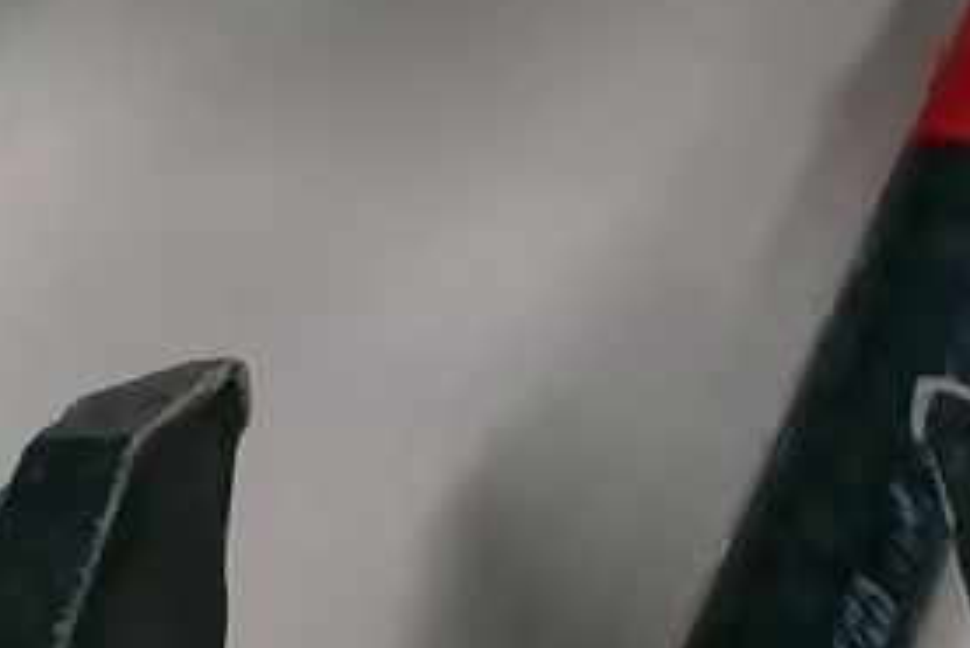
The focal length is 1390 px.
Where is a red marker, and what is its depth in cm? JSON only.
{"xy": [849, 572], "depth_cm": 12.4}
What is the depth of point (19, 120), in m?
0.165
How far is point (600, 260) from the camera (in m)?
0.156
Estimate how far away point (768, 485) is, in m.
0.132
